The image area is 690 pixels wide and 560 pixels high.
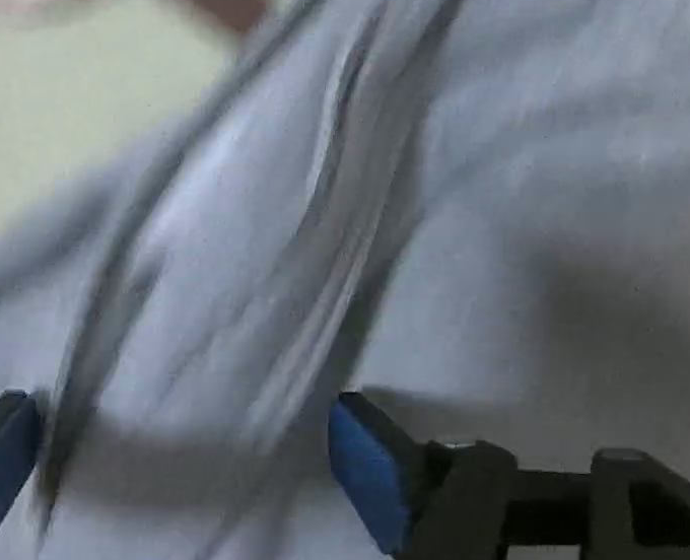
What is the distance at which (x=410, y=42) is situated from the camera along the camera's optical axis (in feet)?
0.550

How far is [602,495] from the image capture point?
86 millimetres

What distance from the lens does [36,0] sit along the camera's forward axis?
0.259 m

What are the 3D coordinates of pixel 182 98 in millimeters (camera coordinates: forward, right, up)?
(243, -54, 61)

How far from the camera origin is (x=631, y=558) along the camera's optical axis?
0.069m

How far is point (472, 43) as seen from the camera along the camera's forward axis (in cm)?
17.3

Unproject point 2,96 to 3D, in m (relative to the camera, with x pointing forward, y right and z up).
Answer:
(0.256, -0.127, 0.069)

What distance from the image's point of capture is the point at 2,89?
0.257 m

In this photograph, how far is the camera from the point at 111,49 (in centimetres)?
25.1

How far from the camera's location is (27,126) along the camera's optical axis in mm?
252

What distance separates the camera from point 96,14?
25.5 cm

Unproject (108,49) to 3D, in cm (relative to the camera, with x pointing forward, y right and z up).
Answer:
(25.2, -8.3, 8.3)
